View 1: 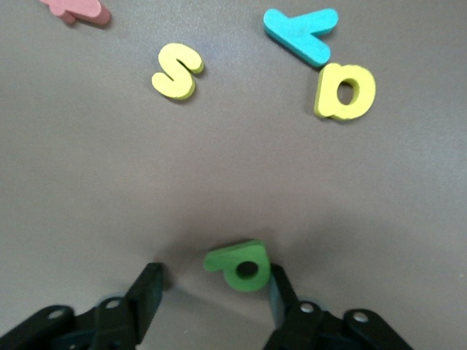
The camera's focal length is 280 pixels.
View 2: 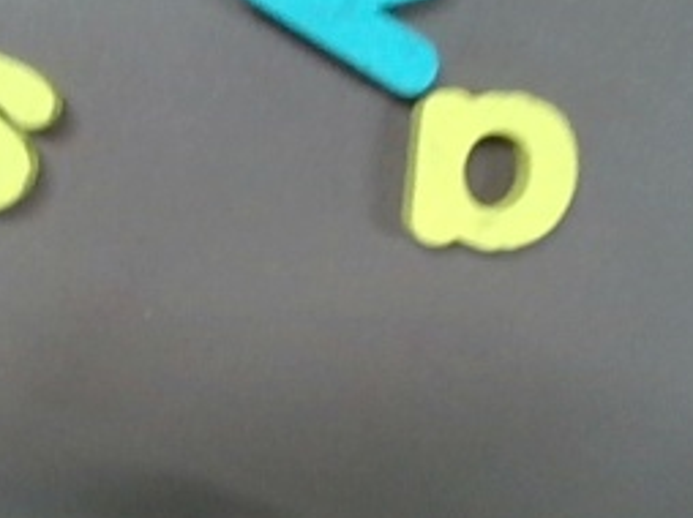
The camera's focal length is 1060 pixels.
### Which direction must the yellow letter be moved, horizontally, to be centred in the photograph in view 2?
left

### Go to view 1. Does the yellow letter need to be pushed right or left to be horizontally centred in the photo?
left

